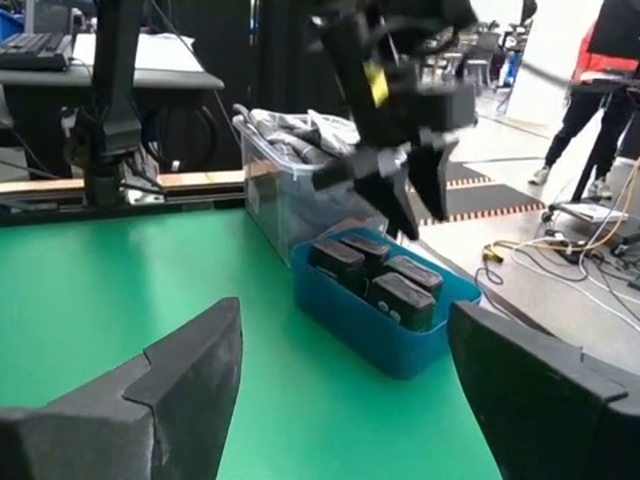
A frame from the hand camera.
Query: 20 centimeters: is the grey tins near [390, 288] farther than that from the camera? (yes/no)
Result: yes
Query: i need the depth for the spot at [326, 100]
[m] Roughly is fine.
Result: 2.22 meters
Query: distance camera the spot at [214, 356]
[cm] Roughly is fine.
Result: 8 centimeters
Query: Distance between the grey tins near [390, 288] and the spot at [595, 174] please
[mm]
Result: 3459 millimeters
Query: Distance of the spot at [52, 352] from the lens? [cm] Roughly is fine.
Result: 40 centimeters
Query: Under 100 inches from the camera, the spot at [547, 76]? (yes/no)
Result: no
